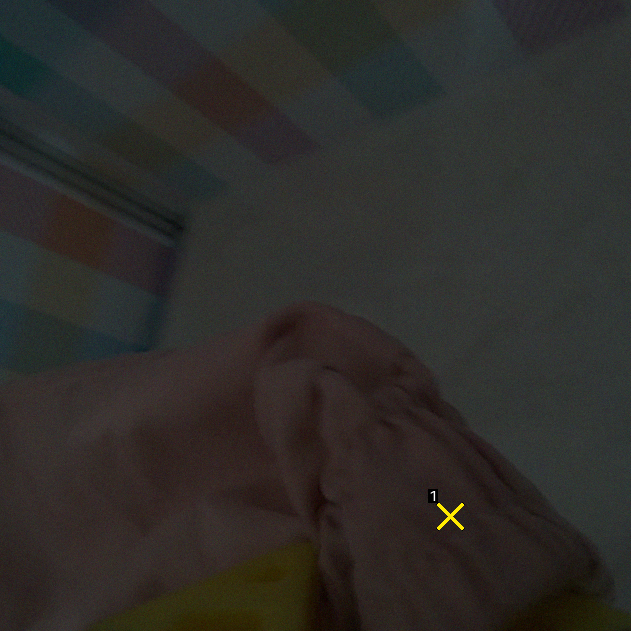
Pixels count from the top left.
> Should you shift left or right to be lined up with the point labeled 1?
Right.
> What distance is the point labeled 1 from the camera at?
2.8 inches.
